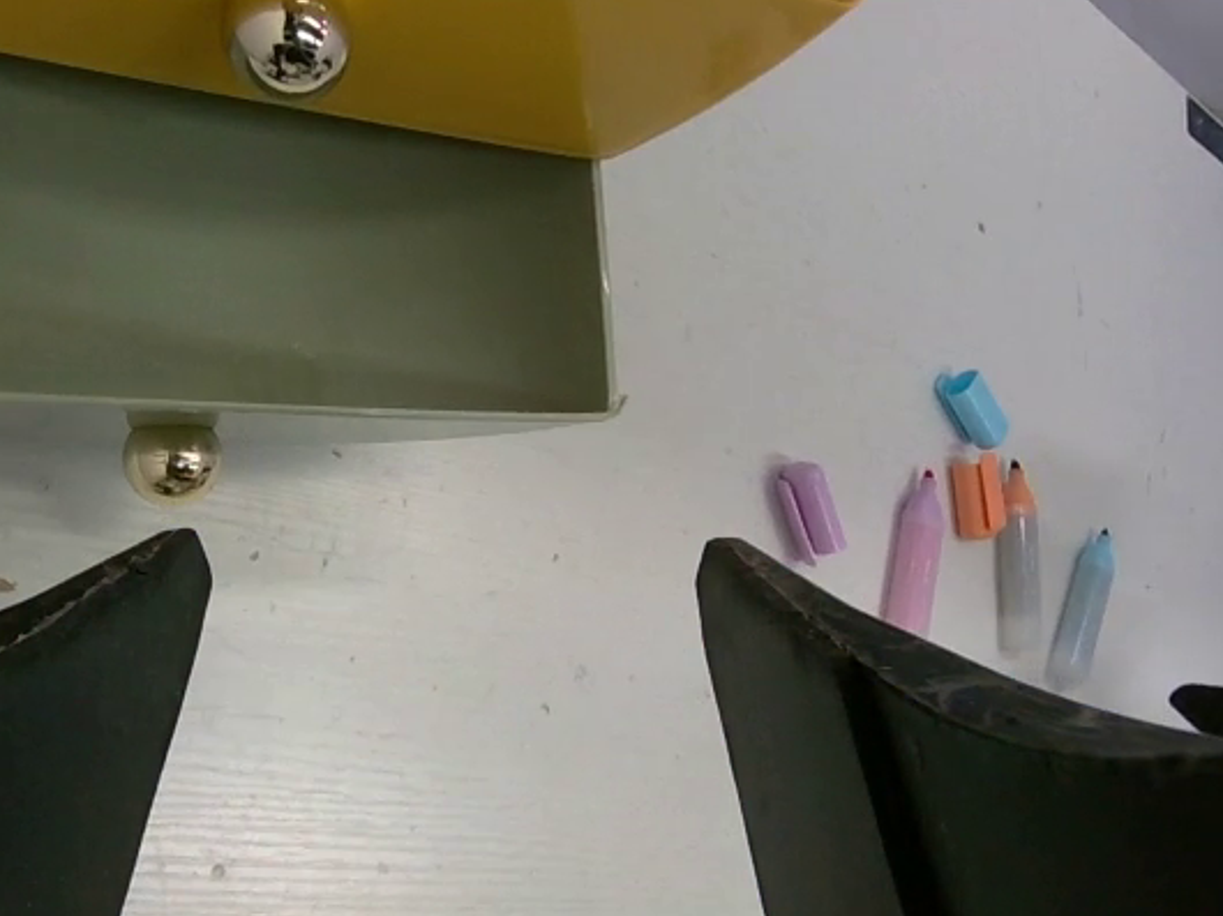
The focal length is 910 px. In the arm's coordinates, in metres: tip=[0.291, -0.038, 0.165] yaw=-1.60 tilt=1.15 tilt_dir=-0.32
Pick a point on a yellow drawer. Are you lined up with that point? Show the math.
Yellow drawer: pixel (527, 19)
Where the gripper would land if lowered straight down: (199, 582)
Error right in the picture ≈ 0.014 m
Error up in the picture ≈ 0.101 m
Picture right, in the arm's axes = (cos(yaw), sin(yaw)) = (cos(-1.60), sin(-1.60)) = (-0.029, -1.000)
Picture up, in the arm's axes = (-sin(yaw), cos(yaw)) = (1.000, -0.029)
Move = error right * picture right + error up * picture up = 0.014 * (-0.029, -1.000) + 0.101 * (1.000, -0.029) = (0.101, -0.017) m
Target = tip + move = (0.291, -0.038) + (0.101, -0.017) = (0.392, -0.055) m
Length of the move = sqrt(0.101^2 + (-0.017)^2) = 0.102 m
Lined up (within 0.02 m)? 0.102 >= 0.02, so no
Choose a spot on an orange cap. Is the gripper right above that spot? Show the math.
Orange cap: pixel (977, 497)
Where the gripper would land if lowered straight down: (199, 582)
Error right in the picture ≈ 0.390 m
Error up in the picture ≈ 0.052 m
Picture right, in the arm's axes = (cos(yaw), sin(yaw)) = (cos(-1.60), sin(-1.60)) = (-0.029, -1.000)
Picture up, in the arm's axes = (-sin(yaw), cos(yaw)) = (1.000, -0.029)
Move = error right * picture right + error up * picture up = 0.390 * (-0.029, -1.000) + 0.052 * (1.000, -0.029) = (0.041, -0.392) m
Target = tip + move = (0.291, -0.038) + (0.041, -0.392) = (0.332, -0.430) m
Length of the move = sqrt(0.041^2 + (-0.392)^2) = 0.394 m
Lined up (within 0.02 m)? 0.394 >= 0.02, so no
